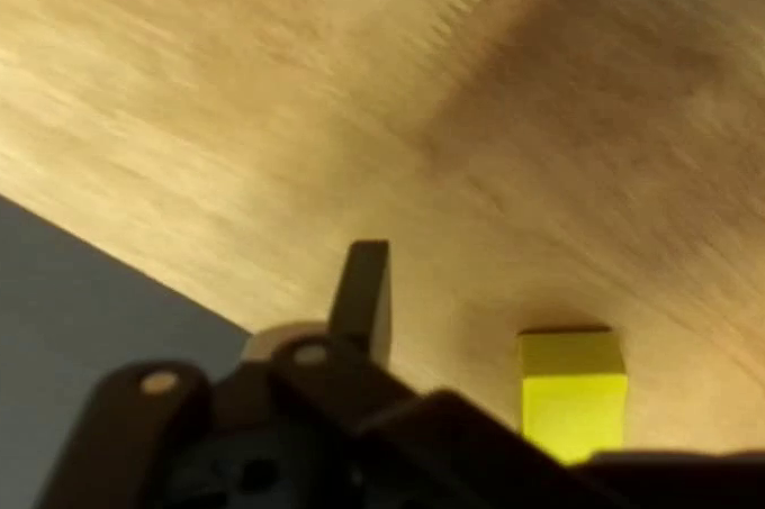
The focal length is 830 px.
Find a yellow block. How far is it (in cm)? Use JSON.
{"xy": [574, 406], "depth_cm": 21.9}
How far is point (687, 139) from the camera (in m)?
0.204
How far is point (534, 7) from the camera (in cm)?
18.7
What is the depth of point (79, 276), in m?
0.223
